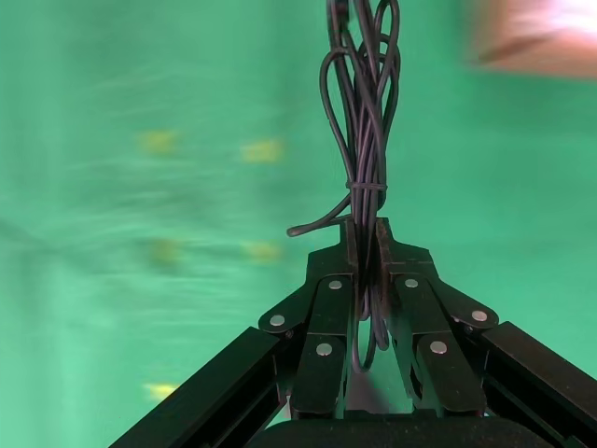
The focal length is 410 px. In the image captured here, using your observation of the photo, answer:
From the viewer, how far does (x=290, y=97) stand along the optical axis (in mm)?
239

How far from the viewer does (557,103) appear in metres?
0.246

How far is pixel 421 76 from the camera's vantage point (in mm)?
246

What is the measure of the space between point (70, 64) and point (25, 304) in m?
0.130

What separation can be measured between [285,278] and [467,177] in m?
0.136

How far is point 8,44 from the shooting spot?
214 mm

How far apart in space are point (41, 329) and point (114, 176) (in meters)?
0.094

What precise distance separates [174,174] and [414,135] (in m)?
0.146

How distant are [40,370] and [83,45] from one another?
7.02 inches

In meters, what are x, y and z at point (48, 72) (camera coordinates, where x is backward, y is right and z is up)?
(-0.218, -0.125, 0.076)

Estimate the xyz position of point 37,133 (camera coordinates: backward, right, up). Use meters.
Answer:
(-0.222, -0.133, 0.047)

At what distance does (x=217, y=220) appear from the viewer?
244 millimetres

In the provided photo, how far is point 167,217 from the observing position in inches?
9.40

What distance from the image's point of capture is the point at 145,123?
9.03 inches

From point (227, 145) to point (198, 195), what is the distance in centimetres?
3.3

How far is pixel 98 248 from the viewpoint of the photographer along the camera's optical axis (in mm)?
236

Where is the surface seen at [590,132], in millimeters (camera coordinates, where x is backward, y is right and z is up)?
(-249, 192, 61)

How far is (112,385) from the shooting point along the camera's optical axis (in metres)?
0.250
